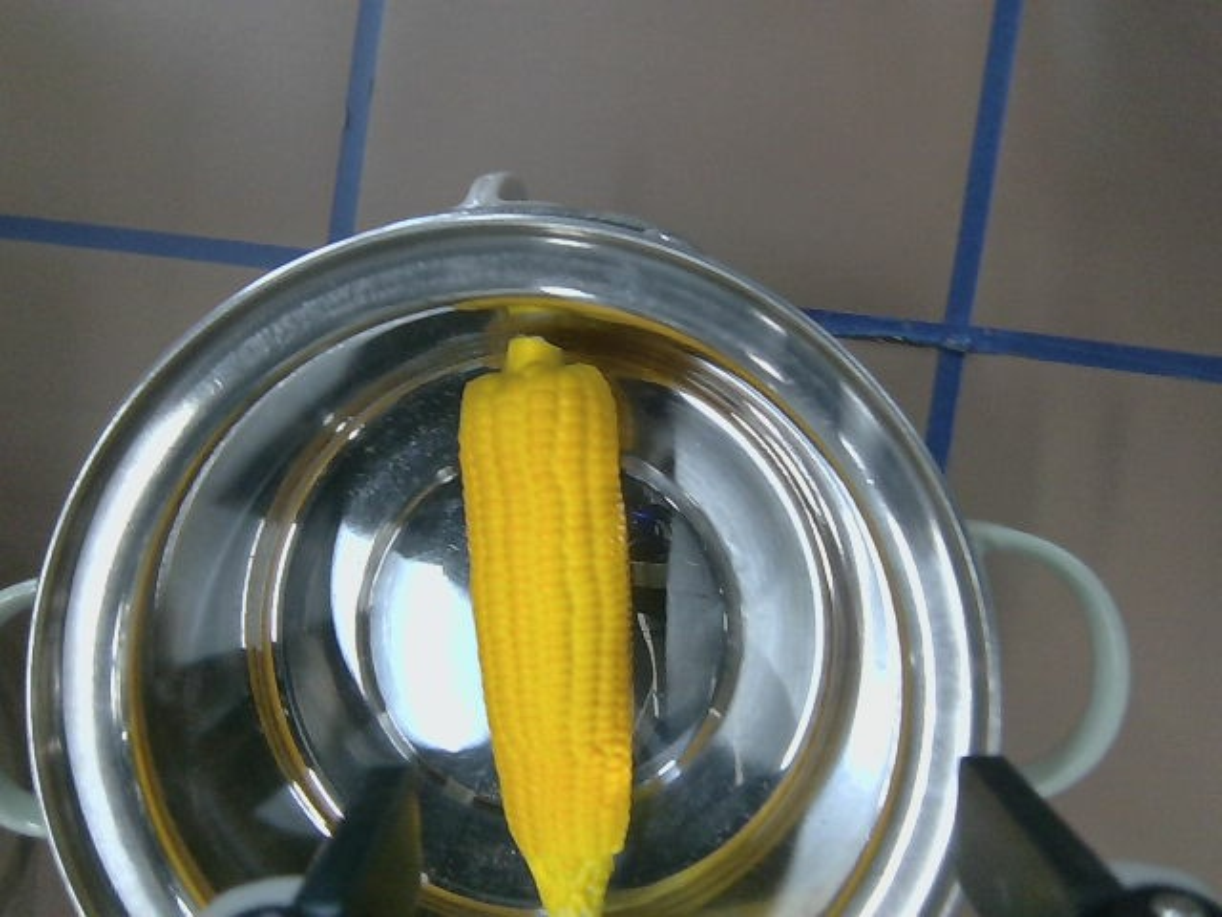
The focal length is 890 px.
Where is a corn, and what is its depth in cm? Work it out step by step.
Position in the image: (537, 425)
Edge pixels: (478, 632), (628, 620)
Size in pixels = √((628 − 478)² + (632 − 620)²) = 150 px
Actual size ≈ 4.5 cm
Distance = focal length × actual size ÷ size in pixels = 890 × 4.5 ÷ 150 = 26.7 cm
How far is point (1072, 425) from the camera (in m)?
0.339
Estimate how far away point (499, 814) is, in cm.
31.5
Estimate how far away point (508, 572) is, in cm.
25.6
